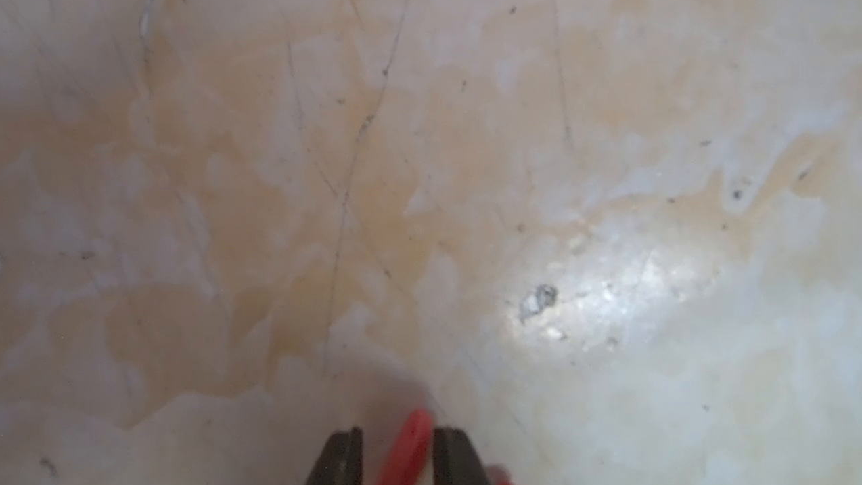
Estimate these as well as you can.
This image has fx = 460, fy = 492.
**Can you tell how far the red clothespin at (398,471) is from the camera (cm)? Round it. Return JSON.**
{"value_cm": 10}

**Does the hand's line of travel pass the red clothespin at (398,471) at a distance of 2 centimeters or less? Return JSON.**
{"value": true}

